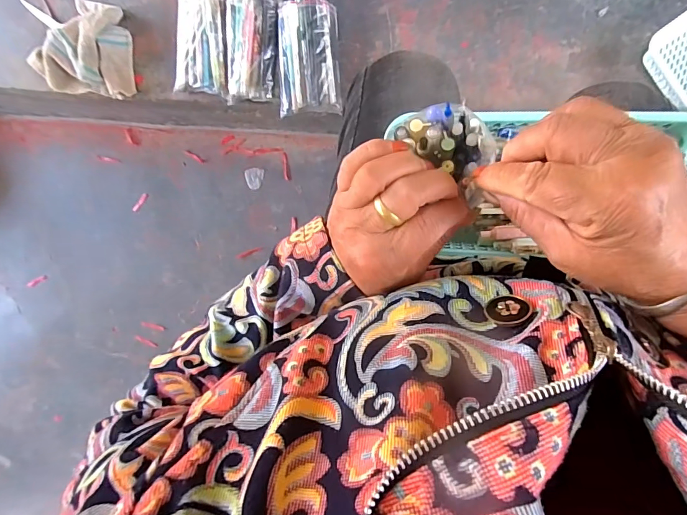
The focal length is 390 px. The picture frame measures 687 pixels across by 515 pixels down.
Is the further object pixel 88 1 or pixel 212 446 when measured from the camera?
pixel 88 1

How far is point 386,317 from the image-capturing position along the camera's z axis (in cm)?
22.4

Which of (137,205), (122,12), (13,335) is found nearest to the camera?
(122,12)

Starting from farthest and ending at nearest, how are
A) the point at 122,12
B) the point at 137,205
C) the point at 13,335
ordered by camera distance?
the point at 13,335
the point at 137,205
the point at 122,12

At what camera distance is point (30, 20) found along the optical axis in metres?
0.72

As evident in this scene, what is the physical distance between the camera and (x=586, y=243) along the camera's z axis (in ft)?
0.62

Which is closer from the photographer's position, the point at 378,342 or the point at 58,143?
the point at 378,342

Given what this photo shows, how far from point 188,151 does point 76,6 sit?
294 millimetres

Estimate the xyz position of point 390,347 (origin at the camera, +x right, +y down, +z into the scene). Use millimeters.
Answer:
(25, 48, 205)

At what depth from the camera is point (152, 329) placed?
34.92 inches

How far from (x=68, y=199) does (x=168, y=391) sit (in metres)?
0.86

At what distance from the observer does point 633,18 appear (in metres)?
0.57

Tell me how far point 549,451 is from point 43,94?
0.94 metres

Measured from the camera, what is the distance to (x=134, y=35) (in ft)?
2.30

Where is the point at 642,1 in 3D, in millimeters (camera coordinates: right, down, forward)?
(443, -377, 571)

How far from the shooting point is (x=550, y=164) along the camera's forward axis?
18.8 centimetres

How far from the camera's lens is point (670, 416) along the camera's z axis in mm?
130

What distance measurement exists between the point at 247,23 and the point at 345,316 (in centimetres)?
57.4

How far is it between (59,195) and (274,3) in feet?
2.27

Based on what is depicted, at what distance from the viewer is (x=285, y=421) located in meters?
0.18

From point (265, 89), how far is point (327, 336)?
1.762ft

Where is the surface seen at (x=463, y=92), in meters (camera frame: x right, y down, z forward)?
(0.192, -0.261, 0.621)

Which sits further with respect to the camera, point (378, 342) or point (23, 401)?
point (23, 401)
